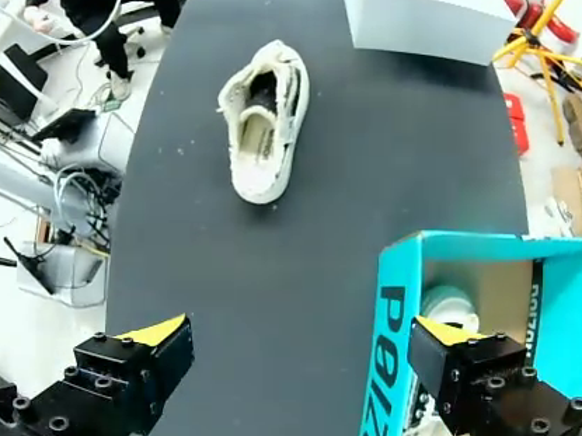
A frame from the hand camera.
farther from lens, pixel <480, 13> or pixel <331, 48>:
pixel <331, 48>
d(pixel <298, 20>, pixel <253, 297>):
0.52 m
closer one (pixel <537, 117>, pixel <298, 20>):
pixel <298, 20>
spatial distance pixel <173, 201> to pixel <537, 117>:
1.83 m
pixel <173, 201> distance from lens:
0.43 m
